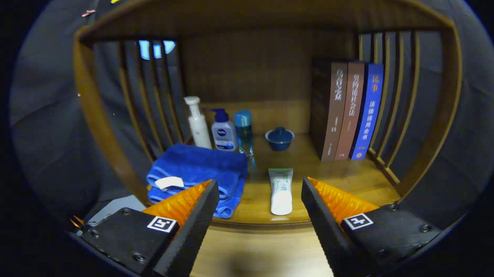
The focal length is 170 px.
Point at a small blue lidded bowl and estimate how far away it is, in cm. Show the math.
Location: (280, 138)
Opposite edges: (269, 144), (293, 132)
Apparent size = sqrt((293 - 269)**2 + (144 - 132)**2) = 27 px
Real size ~ 7.0 cm
Distance = focal length * real size / apparent size = 170 * 7.0 / 27 = 44.1 cm
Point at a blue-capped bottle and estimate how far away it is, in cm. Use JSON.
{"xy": [223, 130], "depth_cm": 42.2}
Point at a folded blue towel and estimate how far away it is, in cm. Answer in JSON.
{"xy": [198, 171], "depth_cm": 29.3}
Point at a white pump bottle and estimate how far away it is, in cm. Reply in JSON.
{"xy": [197, 121], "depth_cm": 39.4}
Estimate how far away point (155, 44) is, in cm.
32.4
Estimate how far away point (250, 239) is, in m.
0.222
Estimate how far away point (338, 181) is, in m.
0.315
